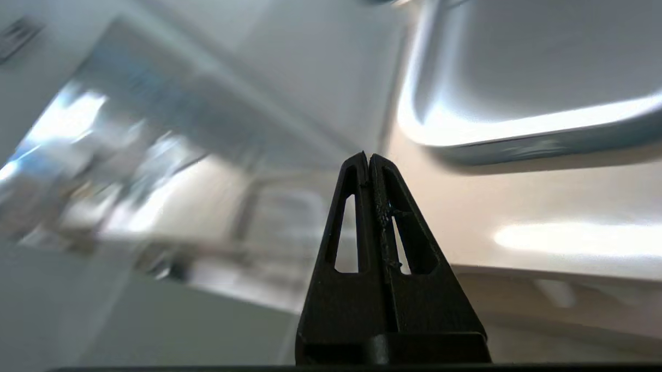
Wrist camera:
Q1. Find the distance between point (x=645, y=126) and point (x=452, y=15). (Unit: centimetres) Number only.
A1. 37.8

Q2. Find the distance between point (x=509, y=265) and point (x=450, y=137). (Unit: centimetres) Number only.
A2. 17.9

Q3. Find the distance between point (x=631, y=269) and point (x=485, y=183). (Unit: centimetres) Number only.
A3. 17.5

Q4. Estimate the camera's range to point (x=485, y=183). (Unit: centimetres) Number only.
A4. 44.6

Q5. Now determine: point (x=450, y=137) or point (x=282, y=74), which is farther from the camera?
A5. point (x=282, y=74)

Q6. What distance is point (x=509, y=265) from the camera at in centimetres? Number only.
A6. 38.2

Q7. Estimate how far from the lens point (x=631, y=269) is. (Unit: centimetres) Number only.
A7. 30.3

